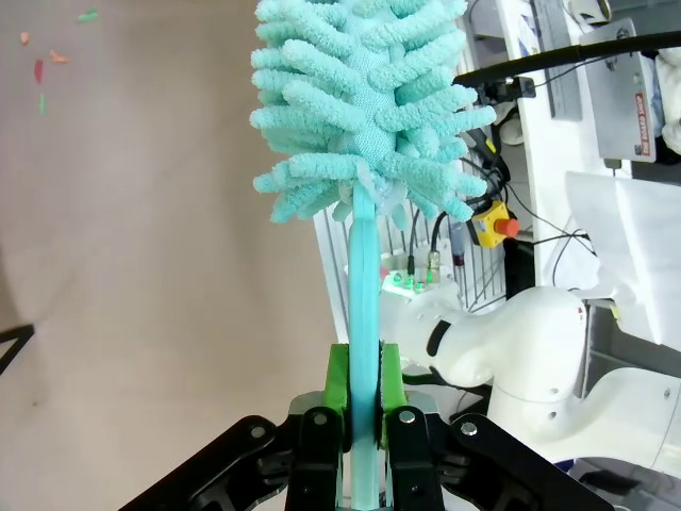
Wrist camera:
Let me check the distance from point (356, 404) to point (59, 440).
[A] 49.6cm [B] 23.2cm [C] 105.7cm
[A] 49.6cm
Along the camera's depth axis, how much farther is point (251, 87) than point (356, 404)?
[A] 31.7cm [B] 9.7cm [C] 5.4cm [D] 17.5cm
[A] 31.7cm
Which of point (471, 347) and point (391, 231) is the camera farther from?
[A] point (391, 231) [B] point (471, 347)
[A] point (391, 231)
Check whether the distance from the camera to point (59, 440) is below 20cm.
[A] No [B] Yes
[A] No
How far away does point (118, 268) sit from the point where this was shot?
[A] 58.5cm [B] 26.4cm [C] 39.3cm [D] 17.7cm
[C] 39.3cm
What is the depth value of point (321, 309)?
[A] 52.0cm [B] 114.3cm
[A] 52.0cm
